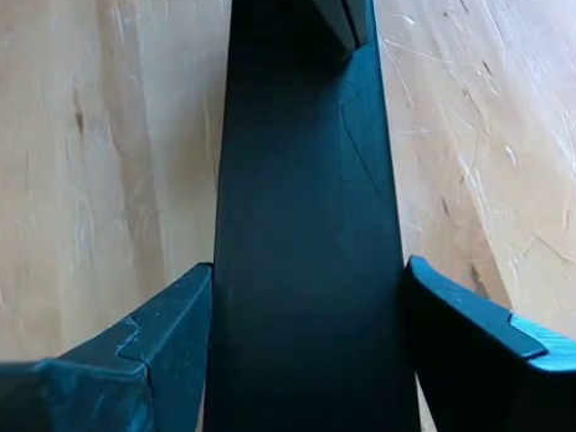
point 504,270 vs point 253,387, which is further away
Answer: point 504,270
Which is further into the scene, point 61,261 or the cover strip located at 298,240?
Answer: point 61,261
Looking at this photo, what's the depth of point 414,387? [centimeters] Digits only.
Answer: 8.8
